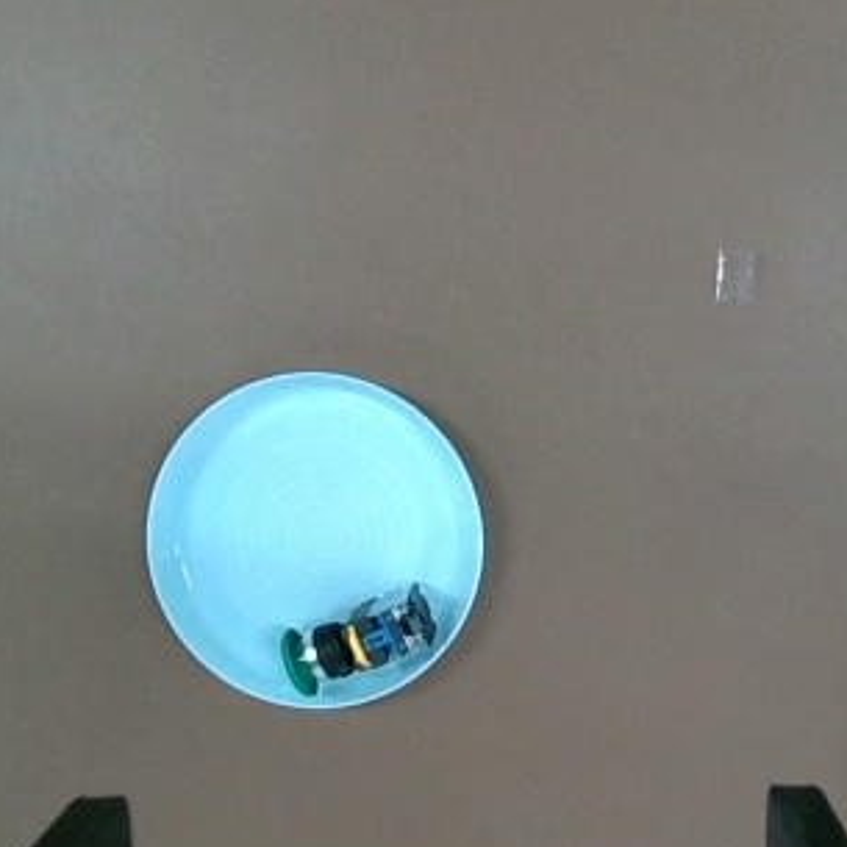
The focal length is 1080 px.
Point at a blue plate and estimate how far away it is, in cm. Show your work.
Pixel: (309, 498)
Opposite edges: (148, 540), (481, 540)
Span in pixels = 481 − 148 = 333 px
True span ≈ 18.3 cm
Distance from the camera = focal length × true span ÷ span in pixels = 1080 × 18.3 ÷ 333 = 59.4 cm
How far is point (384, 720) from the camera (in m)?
0.607
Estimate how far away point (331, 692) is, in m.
0.592
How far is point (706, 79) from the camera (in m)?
0.580
